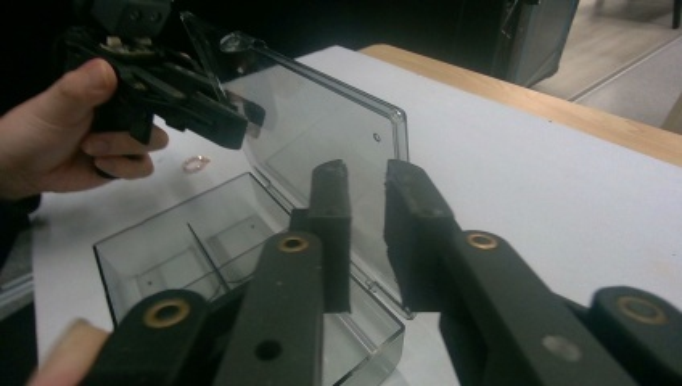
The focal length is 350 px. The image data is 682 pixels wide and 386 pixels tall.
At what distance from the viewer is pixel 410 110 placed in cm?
43.9

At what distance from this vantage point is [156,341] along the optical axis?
51 millimetres

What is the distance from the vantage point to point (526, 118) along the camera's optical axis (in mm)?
406

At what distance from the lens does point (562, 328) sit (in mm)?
49

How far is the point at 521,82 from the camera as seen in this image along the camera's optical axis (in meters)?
1.656

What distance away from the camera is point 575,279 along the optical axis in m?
0.239

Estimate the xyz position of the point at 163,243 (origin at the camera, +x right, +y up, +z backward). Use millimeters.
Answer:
(-136, -39, -268)

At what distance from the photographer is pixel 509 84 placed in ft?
1.668

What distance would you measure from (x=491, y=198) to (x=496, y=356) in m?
0.280

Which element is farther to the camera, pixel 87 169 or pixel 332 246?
pixel 87 169

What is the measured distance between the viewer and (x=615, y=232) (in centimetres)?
26.8

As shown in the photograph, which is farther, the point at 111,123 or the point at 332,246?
the point at 111,123

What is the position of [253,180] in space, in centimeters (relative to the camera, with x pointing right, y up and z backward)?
(-7.1, 1.0, -28.6)

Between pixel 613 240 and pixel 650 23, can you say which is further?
pixel 650 23

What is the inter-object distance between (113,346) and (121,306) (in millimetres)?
202

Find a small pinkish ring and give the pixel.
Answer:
(195, 163)

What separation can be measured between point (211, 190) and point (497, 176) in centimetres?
25.7

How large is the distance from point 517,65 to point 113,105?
1.634m
